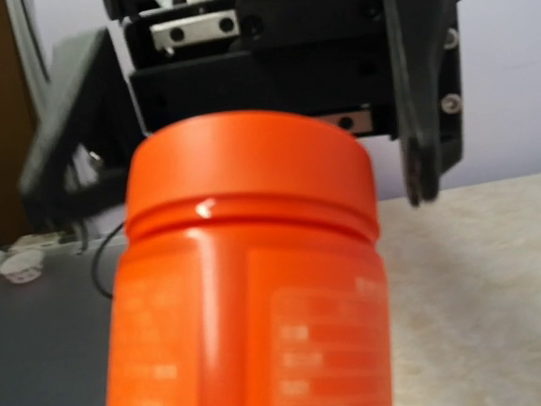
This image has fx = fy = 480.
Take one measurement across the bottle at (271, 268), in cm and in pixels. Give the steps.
Physical size ≈ 4.5 cm
Edge pixels: (118, 268), (383, 268)
Size in pixels = 383 - 118 = 265 px
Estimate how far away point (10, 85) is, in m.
1.164
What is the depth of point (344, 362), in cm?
6.4
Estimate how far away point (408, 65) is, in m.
0.100
